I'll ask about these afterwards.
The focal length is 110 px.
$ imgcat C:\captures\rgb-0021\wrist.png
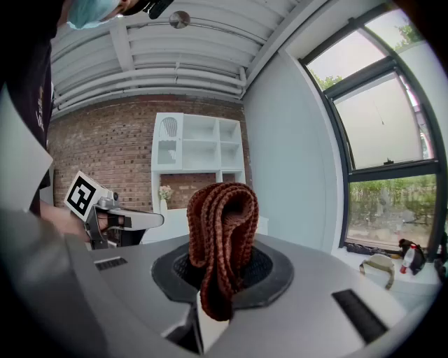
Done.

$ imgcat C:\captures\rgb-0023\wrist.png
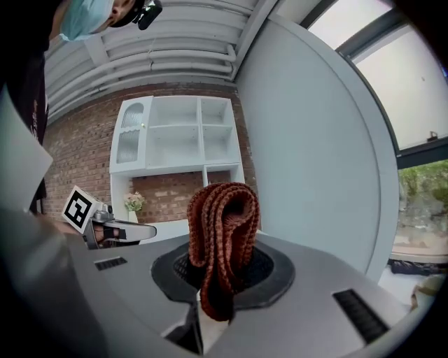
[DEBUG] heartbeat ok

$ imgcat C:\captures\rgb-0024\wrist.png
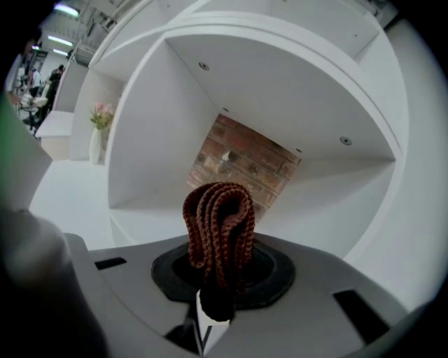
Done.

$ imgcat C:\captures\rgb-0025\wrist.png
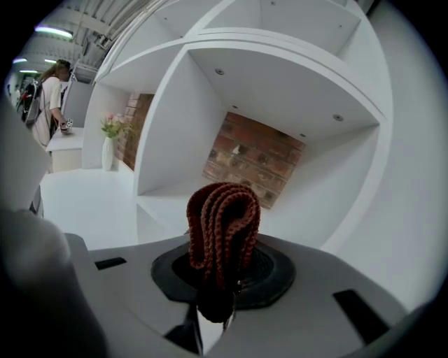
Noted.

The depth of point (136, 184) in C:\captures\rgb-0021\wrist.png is 1.099 m.
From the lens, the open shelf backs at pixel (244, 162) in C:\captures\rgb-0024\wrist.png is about 0.357 m away.
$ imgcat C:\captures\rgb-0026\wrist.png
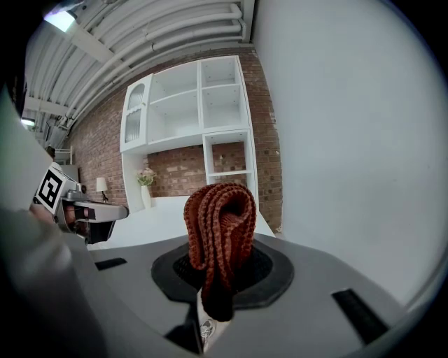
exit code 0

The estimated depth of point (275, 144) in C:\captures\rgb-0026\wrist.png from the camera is 0.885 m.
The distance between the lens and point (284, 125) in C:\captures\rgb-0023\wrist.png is 0.717 m.
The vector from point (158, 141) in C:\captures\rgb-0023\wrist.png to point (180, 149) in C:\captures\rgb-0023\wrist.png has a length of 0.216 m.
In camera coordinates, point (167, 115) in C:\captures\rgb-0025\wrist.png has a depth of 0.130 m.
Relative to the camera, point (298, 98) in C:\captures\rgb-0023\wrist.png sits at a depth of 0.544 m.
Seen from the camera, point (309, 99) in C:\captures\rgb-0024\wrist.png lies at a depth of 0.069 m.
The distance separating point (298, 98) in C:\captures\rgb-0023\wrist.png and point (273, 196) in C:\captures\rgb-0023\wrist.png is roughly 0.835 m.
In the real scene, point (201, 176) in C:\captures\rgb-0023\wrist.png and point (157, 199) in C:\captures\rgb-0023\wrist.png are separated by 0.479 m, point to point.
